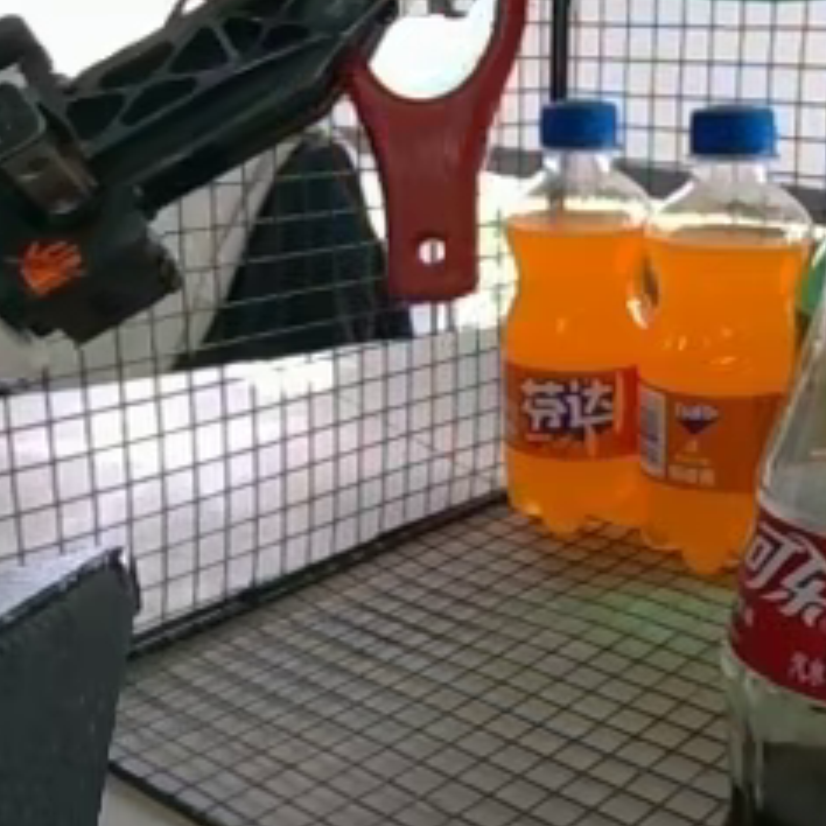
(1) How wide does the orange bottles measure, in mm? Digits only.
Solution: 47
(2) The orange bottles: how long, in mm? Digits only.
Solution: 157
